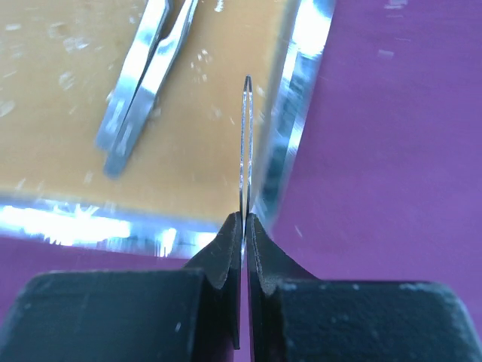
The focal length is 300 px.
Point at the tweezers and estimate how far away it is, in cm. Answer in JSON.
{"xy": [151, 56], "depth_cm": 13.9}
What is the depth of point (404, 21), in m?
0.140
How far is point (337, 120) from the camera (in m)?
0.161
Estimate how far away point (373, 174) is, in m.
0.178
